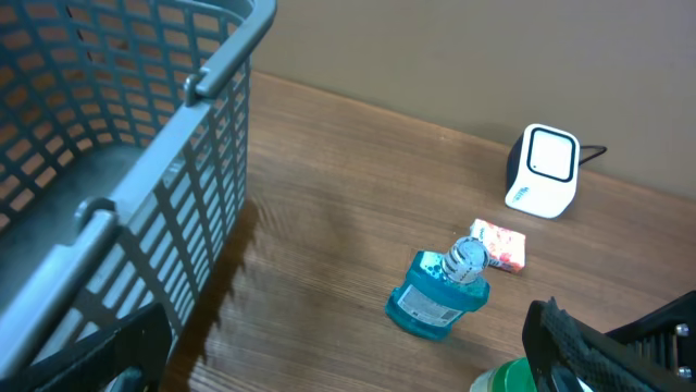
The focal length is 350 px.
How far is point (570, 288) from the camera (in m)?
0.490
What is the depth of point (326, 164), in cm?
56.8
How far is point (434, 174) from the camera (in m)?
0.588
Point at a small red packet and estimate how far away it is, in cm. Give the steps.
Pixel: (504, 241)
Endpoints: (491, 265), (504, 228)
Size in pixels = √((504 − 491)² + (265 − 228)²) = 39 px
Real size ≈ 5.5 cm
Distance = focal length × real size ÷ size in pixels = 350 × 5.5 ÷ 39 = 49.4 cm
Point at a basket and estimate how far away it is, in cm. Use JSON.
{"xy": [124, 70], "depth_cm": 39.6}
